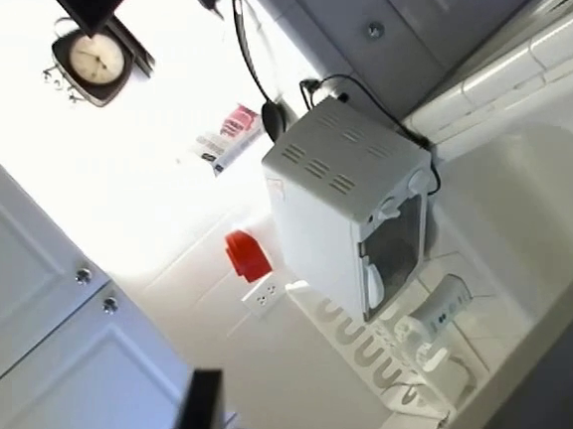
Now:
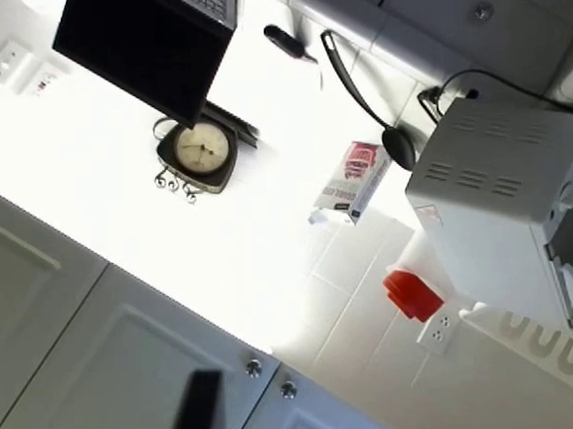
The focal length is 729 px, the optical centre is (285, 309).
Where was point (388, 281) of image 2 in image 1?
[229, 237]
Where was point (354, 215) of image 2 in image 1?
[217, 169]
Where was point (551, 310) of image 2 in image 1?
[353, 301]
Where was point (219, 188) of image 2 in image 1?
[102, 102]
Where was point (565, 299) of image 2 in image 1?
[365, 295]
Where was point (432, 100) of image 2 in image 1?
[309, 90]
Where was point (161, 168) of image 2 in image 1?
[51, 64]
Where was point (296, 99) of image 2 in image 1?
[198, 45]
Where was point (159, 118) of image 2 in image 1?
[62, 16]
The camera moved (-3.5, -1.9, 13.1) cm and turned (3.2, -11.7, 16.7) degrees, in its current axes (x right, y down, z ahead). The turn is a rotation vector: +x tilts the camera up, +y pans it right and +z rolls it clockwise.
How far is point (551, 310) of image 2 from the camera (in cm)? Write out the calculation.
In image 1: (353, 301)
Lens distortion: small
Without the rotation = (353, 301) rotated by (-3.2, 11.7, -16.7) degrees = (507, 300)
Parallax in x = 507 - 551 = -44 px
Pixels from centre = 507 - 285 = 222 px
Depth = (focal length * move right - pixels from centre * move ahead) / parallax = (729 * (-3.5) - 222 * 13.1) / (-44) = (-2551.5 - 2908.2) / (-44) = -5459.7 / (-44) = 124.1 cm
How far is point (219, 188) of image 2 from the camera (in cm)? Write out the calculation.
In image 1: (102, 102)
Lens distortion: small
Without the rotation = (102, 102) rotated by (-3.2, 11.7, -16.7) degrees = (211, 189)
Parallax in x = 211 - 219 = -8 px, too small to triangulate
Estimated depth ~ 195.8 cm
